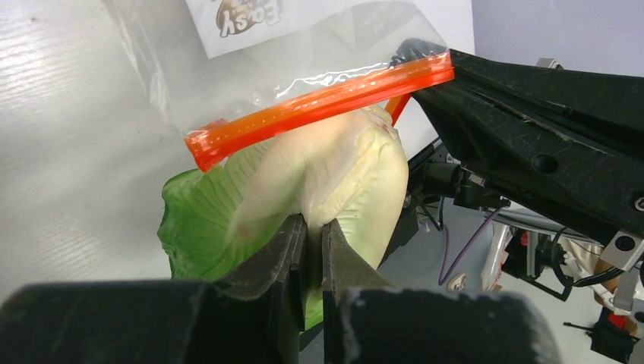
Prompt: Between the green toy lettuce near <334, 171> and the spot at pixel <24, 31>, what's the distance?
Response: Estimated: 25.0 centimeters.

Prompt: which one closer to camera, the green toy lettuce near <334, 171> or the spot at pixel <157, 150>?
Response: The green toy lettuce near <334, 171>, it seems.

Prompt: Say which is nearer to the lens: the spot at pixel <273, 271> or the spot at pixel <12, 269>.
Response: The spot at pixel <273, 271>, I think.

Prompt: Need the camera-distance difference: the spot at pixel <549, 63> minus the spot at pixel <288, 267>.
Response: Roughly 10.1 centimeters.

